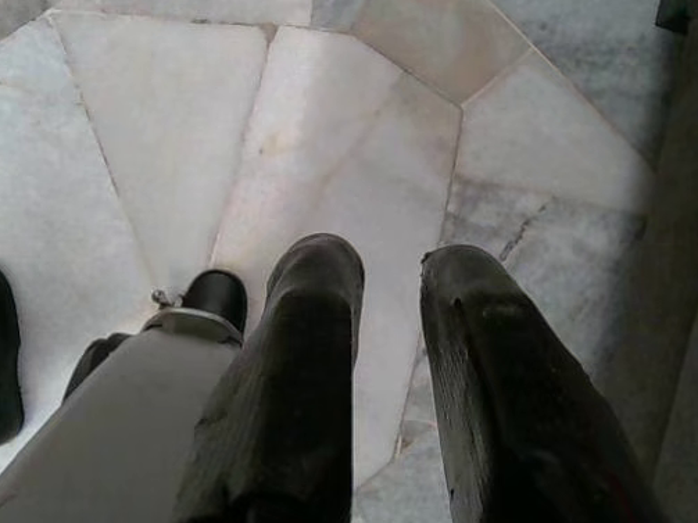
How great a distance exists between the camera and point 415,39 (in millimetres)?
628

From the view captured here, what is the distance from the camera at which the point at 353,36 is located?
0.620 metres

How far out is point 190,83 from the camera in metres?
0.607

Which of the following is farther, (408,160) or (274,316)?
(408,160)

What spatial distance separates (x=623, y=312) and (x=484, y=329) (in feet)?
2.290

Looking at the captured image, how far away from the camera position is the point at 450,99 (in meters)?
0.643

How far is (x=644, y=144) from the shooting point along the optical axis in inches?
26.29

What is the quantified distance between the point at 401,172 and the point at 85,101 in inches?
14.23

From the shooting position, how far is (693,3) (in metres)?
0.569

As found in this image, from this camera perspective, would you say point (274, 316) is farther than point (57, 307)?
No

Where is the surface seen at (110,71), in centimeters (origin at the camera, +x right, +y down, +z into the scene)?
(-26.2, -20.8, 59.6)

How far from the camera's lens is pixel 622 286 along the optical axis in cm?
68.3

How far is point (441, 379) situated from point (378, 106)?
23.15 inches

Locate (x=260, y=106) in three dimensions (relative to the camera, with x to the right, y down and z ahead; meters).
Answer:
(-0.101, -0.175, 0.618)

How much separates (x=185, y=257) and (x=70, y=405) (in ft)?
1.536

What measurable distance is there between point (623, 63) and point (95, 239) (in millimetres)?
653

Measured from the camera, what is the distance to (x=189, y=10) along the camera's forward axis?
0.599m

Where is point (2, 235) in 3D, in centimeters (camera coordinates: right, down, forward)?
(-38.5, -2.9, 61.0)

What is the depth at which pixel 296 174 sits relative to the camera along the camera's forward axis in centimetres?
63.3

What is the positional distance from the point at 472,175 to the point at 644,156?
217mm
